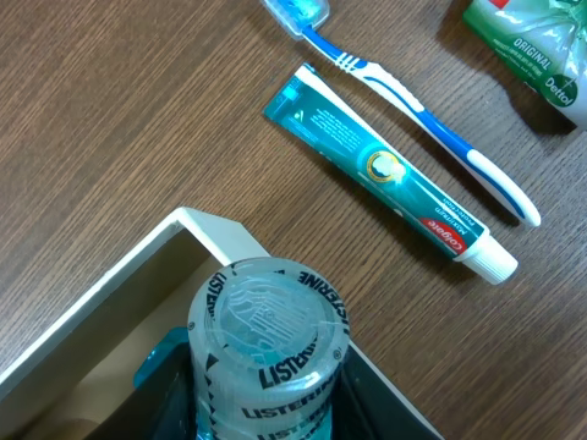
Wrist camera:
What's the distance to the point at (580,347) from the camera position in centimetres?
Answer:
20.4
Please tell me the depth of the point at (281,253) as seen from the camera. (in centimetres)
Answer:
21.3
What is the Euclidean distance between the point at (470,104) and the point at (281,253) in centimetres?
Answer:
12.6
